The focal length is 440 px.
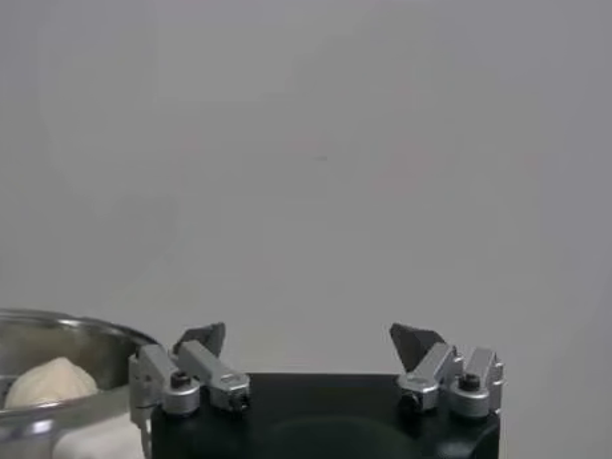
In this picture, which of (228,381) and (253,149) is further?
(253,149)

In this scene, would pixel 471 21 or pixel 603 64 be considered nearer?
pixel 603 64

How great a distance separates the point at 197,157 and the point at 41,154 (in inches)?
13.65

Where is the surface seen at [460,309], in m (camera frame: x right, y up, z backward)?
(0.184, -0.095, -0.526)

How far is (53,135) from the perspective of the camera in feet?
2.585

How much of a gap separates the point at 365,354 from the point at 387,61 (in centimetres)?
38.8

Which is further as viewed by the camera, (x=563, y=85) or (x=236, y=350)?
(x=236, y=350)

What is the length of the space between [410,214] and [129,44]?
568 millimetres

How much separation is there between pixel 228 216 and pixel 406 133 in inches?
11.03

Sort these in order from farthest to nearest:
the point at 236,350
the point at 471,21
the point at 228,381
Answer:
1. the point at 236,350
2. the point at 471,21
3. the point at 228,381

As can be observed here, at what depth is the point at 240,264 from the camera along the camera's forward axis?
0.637 meters

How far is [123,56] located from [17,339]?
1.678 feet

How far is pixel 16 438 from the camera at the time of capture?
23.7cm

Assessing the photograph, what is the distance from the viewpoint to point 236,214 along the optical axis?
25.46 inches

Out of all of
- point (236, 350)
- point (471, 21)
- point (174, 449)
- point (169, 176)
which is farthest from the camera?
point (169, 176)

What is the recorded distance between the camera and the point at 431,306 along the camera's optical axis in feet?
1.769

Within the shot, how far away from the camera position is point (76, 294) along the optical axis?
0.738 meters

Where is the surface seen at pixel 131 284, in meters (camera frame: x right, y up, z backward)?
(-0.287, -0.089, -0.701)

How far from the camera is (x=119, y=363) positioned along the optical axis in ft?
1.444

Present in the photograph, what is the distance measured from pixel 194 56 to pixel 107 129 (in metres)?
0.204

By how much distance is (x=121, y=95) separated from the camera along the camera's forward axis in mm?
742

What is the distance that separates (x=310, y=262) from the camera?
0.601 m

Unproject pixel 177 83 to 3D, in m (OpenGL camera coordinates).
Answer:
(-0.211, 0.239, -0.704)
